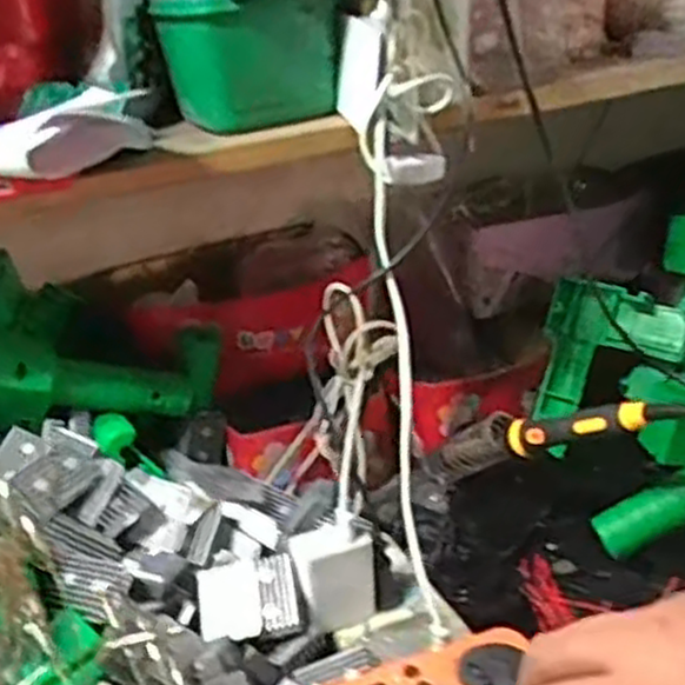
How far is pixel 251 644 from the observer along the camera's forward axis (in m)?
0.526

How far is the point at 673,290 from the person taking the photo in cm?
82.3

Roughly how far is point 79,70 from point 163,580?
0.384 metres

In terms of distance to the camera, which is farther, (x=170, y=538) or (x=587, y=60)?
(x=587, y=60)

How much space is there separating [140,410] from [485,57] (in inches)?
14.41

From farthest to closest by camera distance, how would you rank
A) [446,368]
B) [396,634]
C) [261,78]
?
1. [446,368]
2. [261,78]
3. [396,634]

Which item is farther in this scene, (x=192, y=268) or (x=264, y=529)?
(x=192, y=268)

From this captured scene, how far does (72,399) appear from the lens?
0.659m

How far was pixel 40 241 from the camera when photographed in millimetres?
882

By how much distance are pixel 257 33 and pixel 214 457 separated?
0.318m

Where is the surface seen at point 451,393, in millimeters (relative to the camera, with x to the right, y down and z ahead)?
(88, 41, 738)

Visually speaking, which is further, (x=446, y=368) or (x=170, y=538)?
(x=446, y=368)

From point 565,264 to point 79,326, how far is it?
45.2cm

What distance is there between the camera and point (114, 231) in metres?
0.882

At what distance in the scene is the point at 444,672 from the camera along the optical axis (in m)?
0.473

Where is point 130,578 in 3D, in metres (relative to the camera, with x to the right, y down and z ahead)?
(-0.122, 0.135, 0.525)

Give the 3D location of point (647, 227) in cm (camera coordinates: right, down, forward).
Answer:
(28.5, -10.7, 85.1)

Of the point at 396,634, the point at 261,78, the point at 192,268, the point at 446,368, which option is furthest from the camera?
the point at 446,368

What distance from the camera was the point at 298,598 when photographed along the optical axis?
0.549m

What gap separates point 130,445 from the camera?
666mm

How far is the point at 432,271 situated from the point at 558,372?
146 mm

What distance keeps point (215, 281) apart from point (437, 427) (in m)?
0.252

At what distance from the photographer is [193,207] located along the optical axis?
0.886 metres
